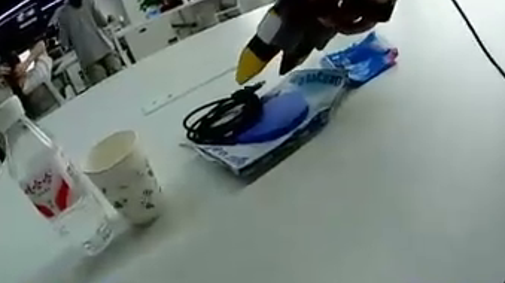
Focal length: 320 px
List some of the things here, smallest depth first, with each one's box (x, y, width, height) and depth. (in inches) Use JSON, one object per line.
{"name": "white patterned paper cup", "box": [83, 131, 79, 94], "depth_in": 10.0}
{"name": "blue round object", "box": [237, 91, 73, 52], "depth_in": 15.1}
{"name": "coiled black cable", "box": [183, 82, 79, 62], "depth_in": 15.9}
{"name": "blue and white package", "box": [189, 69, 160, 108], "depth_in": 15.9}
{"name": "blue plastic wrapper", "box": [322, 33, 76, 55], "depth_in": 17.9}

